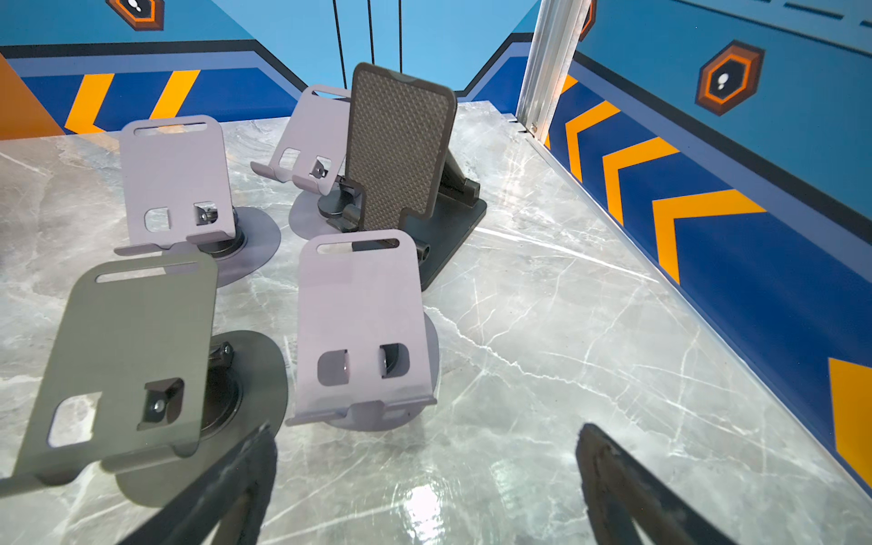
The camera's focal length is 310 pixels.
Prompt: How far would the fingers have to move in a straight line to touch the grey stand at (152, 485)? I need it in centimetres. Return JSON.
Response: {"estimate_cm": 14.9}

